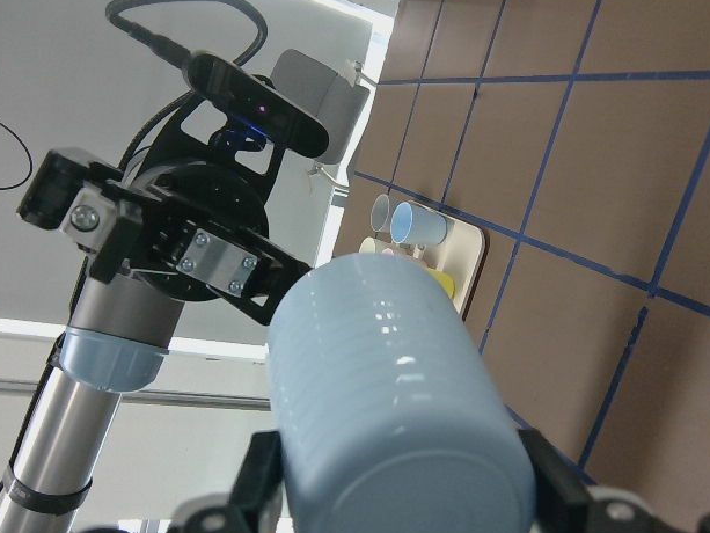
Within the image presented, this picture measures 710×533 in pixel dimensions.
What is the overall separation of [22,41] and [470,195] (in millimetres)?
1818

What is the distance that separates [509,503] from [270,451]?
0.198 ft

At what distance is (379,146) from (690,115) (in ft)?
2.679

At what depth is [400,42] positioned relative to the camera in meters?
1.330

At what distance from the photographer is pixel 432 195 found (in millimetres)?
1069

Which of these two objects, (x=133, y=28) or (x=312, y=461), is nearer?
(x=312, y=461)

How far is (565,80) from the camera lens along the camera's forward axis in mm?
784

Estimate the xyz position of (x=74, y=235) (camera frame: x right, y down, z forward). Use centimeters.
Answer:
(-10.3, -1.1, 19.7)

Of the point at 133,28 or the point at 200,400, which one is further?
the point at 200,400

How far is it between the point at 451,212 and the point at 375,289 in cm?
86.6

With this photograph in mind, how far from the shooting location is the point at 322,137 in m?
0.293

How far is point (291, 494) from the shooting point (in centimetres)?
12.6

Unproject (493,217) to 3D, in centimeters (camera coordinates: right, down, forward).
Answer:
(22.8, -8.1, 88.2)

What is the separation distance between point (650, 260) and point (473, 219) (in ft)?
1.165

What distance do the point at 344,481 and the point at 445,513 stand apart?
0.079 ft

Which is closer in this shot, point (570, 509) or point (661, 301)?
point (570, 509)

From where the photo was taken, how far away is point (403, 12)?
133.7 cm

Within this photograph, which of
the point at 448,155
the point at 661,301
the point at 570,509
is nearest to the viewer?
the point at 570,509

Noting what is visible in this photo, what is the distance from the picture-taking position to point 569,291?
71.4cm

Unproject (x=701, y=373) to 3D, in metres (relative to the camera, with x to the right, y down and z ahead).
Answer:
(0.349, 0.108, 0.540)

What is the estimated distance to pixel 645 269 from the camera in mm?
616

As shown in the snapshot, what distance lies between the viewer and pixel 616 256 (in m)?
0.654

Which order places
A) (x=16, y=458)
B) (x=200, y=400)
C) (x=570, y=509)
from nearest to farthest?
(x=570, y=509)
(x=16, y=458)
(x=200, y=400)
